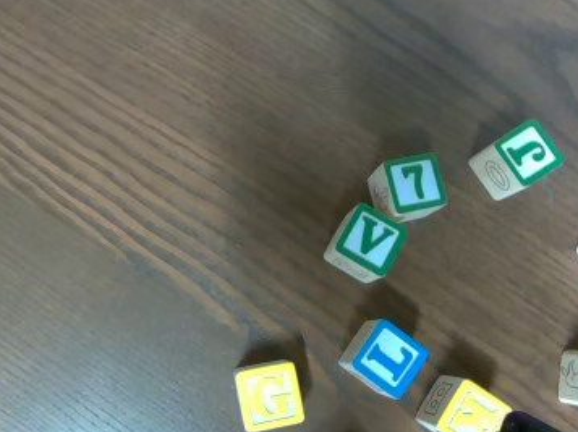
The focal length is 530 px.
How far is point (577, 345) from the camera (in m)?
0.302
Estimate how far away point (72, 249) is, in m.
0.299
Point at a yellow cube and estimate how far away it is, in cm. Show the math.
Location: (266, 381)
Endpoints: (264, 365), (275, 427)
Size in the image = sqrt((275 - 264)^2 + (427 - 365)^2) = 63 px
Actual size ≈ 3.1 cm
Distance = focal length * actual size / size in the image = 530 * 3.1 / 63 = 26.1 cm
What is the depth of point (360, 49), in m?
0.324
